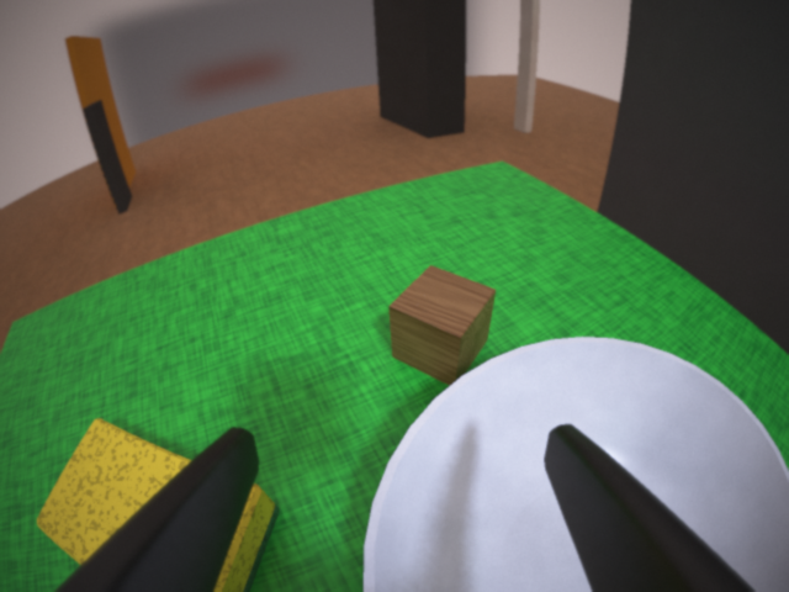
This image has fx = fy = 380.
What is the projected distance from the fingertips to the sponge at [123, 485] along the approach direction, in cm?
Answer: 2.6 cm
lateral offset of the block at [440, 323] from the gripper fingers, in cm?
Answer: Right: 1.9 cm
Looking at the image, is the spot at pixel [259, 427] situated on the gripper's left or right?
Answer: Left
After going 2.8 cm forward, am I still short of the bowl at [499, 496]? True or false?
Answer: True
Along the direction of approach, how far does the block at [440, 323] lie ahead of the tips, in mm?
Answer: 95 mm
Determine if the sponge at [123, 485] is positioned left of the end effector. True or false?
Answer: True
